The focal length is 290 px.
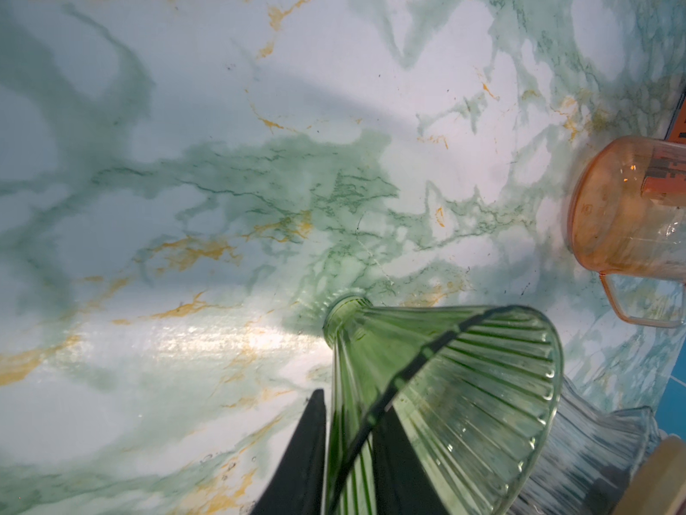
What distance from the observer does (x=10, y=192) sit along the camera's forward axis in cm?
8.7

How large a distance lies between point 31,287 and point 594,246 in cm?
31.8

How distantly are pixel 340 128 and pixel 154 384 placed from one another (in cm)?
12.8

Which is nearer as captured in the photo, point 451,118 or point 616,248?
point 451,118

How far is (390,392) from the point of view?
6.7cm

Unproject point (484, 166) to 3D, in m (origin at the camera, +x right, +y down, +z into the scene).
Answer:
(0.088, -0.053, 0.174)

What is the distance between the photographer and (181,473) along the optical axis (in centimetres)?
13.9

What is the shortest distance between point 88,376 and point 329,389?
10.7 centimetres

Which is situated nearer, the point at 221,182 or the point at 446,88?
the point at 221,182

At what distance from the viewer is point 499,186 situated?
0.18 meters

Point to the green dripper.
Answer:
[452, 401]

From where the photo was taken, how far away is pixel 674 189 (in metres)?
0.18

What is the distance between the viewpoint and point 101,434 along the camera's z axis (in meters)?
0.12

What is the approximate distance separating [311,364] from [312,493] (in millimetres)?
92

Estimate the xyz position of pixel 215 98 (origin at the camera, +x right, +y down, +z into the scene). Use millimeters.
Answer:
(-46, -55, 103)

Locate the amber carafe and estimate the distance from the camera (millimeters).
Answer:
(639, 213), 189 millimeters

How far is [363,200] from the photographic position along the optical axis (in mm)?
142

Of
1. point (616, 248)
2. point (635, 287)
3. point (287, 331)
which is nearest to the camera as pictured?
point (287, 331)

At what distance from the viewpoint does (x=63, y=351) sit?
4.15 inches
